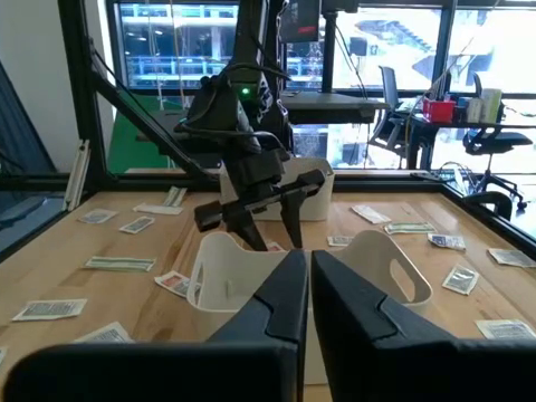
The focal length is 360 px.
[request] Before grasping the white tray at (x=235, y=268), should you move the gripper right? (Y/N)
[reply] N
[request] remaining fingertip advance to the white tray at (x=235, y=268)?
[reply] About 243 millimetres along the axis.
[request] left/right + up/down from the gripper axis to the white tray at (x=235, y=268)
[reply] Move 57 millimetres to the left and 147 millimetres down.
